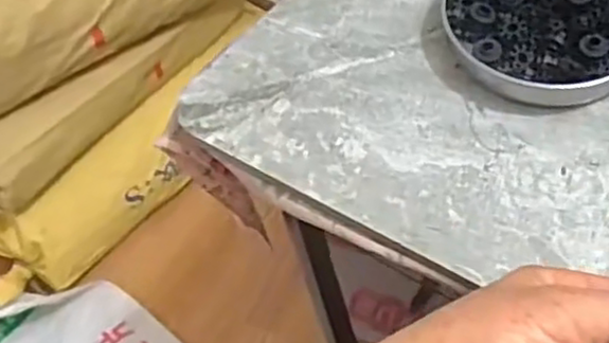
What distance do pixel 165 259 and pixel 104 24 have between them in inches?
16.45

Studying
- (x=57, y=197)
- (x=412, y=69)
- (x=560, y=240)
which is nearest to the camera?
(x=560, y=240)

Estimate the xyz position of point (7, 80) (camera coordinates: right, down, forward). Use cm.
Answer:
(-40.4, -13.0, 112.3)

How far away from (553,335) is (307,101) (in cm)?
27.7

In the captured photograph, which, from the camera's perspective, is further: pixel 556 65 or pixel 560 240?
pixel 556 65

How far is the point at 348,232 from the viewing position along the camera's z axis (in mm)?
431

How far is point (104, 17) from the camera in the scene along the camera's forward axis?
1168mm

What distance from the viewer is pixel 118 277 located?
135.2 centimetres

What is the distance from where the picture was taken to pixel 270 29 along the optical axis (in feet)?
1.721

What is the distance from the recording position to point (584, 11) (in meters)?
0.453

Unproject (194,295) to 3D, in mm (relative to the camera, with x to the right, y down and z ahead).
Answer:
(-180, 213, 1336)

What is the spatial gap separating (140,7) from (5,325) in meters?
0.566

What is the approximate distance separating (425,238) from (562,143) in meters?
0.106

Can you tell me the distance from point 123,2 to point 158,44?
10.0cm

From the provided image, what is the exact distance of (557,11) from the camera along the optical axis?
46.3cm

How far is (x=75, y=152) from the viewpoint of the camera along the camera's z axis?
1243mm

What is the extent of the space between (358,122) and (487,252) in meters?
0.122

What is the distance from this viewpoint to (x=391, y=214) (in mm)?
418

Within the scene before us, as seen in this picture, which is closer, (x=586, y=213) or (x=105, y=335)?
(x=586, y=213)

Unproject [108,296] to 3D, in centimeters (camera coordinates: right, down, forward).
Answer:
(-31.3, 20.6, 131.8)

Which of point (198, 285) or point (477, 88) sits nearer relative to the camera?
point (477, 88)

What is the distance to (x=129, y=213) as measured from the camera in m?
1.334

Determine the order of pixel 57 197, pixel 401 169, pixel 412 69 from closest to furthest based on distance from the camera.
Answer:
pixel 401 169 → pixel 412 69 → pixel 57 197
